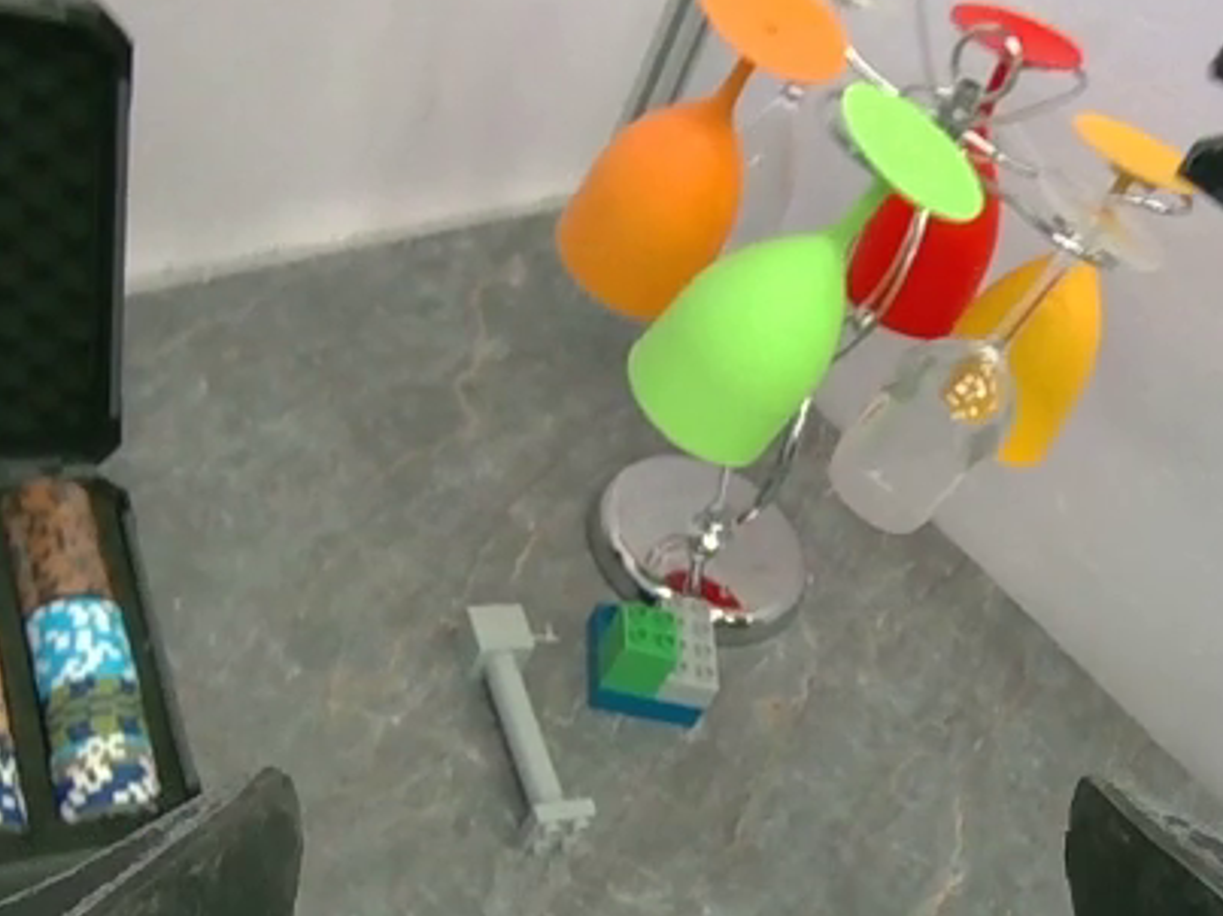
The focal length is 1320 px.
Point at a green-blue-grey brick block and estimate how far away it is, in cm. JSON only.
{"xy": [653, 659], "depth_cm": 71.0}
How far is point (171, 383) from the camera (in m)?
0.761
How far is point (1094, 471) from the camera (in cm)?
93.1
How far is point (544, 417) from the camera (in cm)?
87.7
